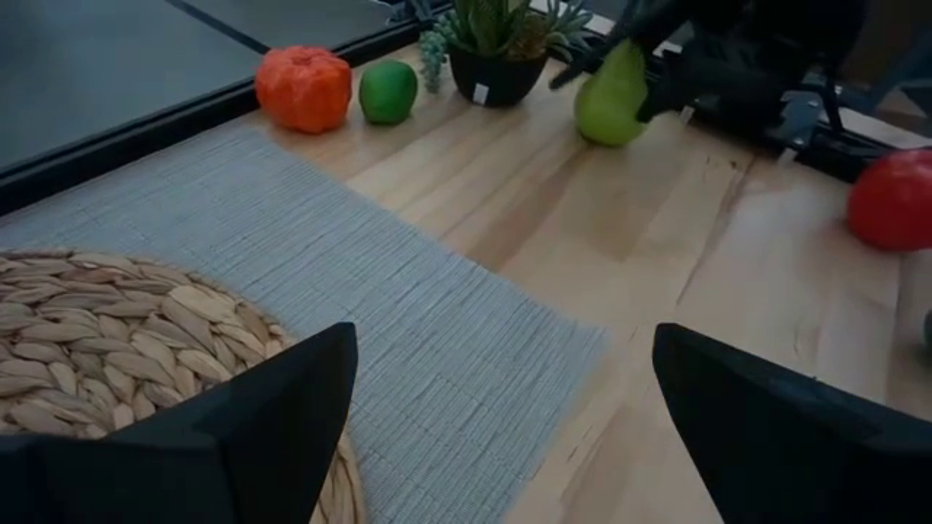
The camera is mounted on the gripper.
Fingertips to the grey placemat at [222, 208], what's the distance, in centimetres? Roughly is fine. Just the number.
30

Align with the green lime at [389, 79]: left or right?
left

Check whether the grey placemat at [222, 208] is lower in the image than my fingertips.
no

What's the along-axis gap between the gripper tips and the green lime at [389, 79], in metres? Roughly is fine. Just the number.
0.34

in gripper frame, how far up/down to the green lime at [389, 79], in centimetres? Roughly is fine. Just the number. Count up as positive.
7

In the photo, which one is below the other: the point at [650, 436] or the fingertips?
the point at [650, 436]

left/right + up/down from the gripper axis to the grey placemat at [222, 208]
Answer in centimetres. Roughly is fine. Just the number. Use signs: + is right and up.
[-19, -2]

